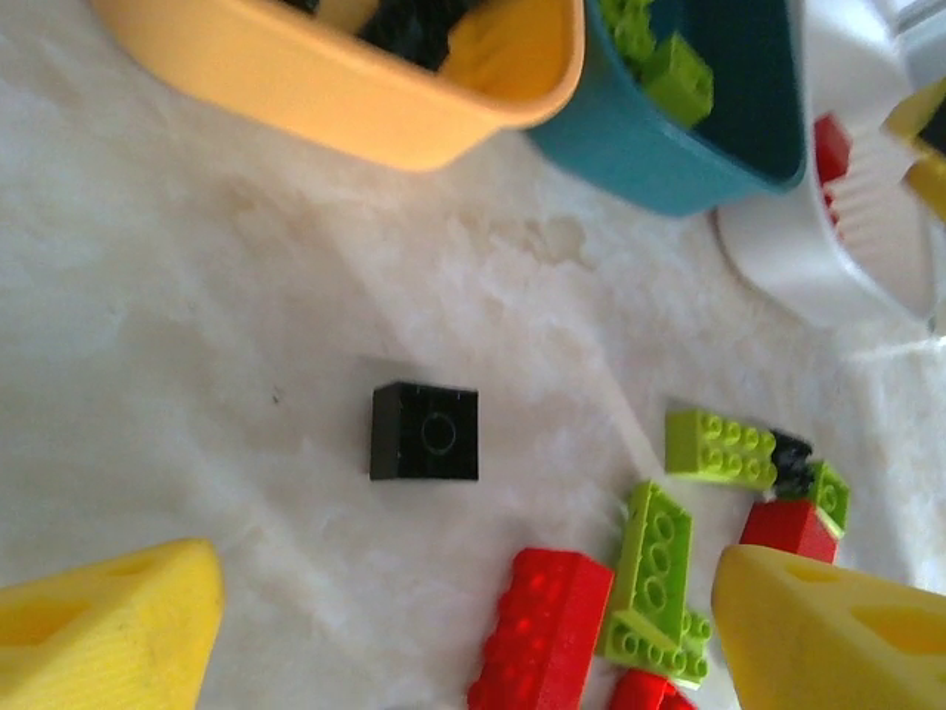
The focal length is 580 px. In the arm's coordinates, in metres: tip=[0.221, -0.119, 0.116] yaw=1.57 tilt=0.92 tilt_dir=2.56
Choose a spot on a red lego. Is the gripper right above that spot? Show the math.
Red lego: pixel (540, 647)
Spot straight below the gripper: (265, 547)
Offset right in the image ≈ 0.087 m
Offset up in the image ≈ -0.032 m
Image right, in the arm's axes = (cos(yaw), sin(yaw)) = (cos(1.57), sin(1.57)) = (0.001, 1.000)
Image up, in the arm's axes = (-sin(yaw), cos(yaw)) = (-1.000, 0.001)
Move = offset right · image right + offset up · image up = 0.087 · (0.001, 1.000) + (-0.032) · (-1.000, 0.001) = (0.032, 0.087) m
Target = tip + move = (0.221, -0.119) + (0.032, 0.087) = (0.253, -0.032) m
Length of the move = √(0.032² + 0.087²) = 0.093 m
Lined up (within 0.02 m)? 0.093 ≥ 0.02, so no
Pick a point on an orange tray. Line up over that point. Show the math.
Orange tray: pixel (290, 70)
Spot straight below the gripper: (265, 547)
Offset right in the image ≈ -0.021 m (measured parallel to the ground, though from here the point appears right of the landing spot)
Offset up in the image ≈ 0.130 m
Image right, in the arm's axes = (cos(yaw), sin(yaw)) = (cos(1.57), sin(1.57)) = (0.001, 1.000)
Image up, in the arm's axes = (-sin(yaw), cos(yaw)) = (-1.000, 0.001)
Move = offset right · image right + offset up · image up = -0.021 · (0.001, 1.000) + 0.130 · (-1.000, 0.001) = (-0.130, -0.021) m
Target = tip + move = (0.221, -0.119) + (-0.130, -0.021) = (0.091, -0.140) m
Length of the move = √((-0.130)² + (-0.021)²) = 0.132 m
Lined up already (within 0.02 m)? 0.132 ≥ 0.02, so no
